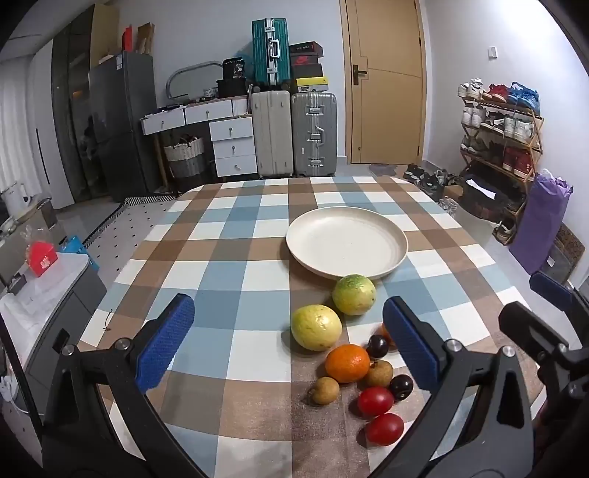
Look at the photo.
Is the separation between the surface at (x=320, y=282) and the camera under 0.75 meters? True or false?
true
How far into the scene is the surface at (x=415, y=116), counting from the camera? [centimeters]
201.4 centimeters
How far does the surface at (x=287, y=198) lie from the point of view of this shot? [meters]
0.547 meters
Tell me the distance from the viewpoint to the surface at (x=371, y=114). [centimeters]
204.4 centimeters
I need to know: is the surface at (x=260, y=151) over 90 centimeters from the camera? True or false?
true
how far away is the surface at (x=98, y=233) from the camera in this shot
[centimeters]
140.3 centimeters
